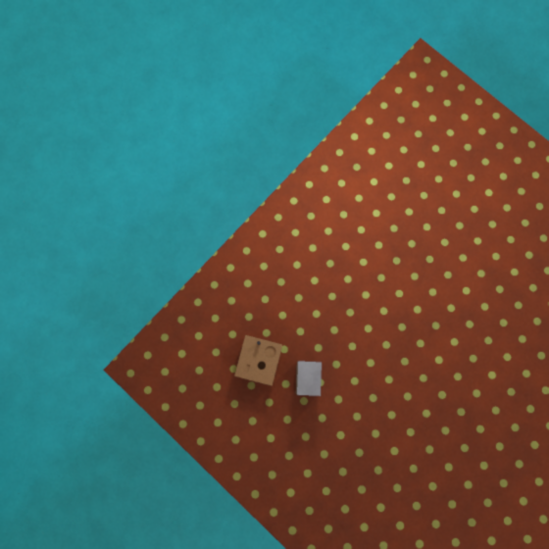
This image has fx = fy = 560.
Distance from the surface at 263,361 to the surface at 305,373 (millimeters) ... 93
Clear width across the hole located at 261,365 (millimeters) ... 17
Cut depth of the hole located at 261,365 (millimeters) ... 19
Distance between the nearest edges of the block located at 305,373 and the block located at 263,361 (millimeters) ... 39
